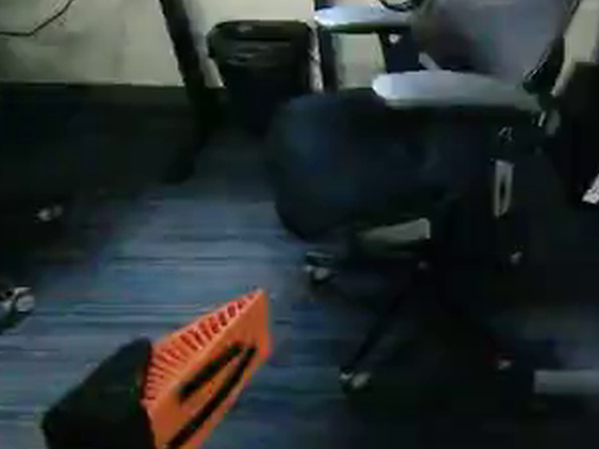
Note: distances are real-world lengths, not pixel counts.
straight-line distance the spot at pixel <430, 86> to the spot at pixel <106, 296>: 117 centimeters.
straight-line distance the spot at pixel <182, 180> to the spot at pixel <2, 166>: 67 centimeters.
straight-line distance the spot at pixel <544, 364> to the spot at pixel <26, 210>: 168 centimeters.
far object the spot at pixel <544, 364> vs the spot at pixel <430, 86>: The spot at pixel <544, 364>.
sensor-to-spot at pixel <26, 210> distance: 185 centimeters.
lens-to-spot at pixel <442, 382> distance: 111 centimeters.
